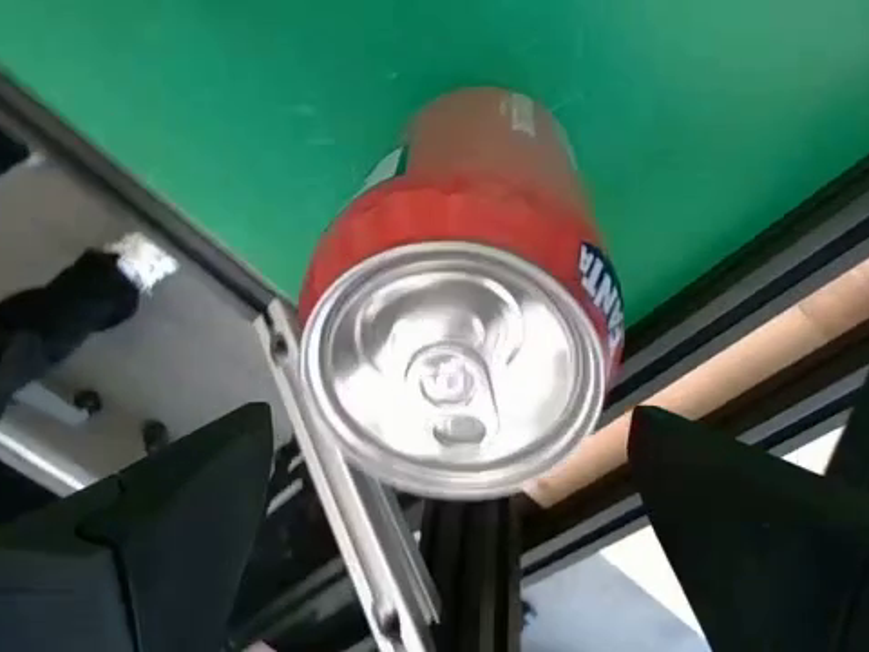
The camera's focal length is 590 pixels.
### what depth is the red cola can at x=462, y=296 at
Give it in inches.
4.1 in.

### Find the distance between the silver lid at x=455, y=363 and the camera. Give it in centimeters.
10.8 cm.

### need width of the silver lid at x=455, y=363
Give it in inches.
2.1 in.

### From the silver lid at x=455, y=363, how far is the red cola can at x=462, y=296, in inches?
0.5 in.

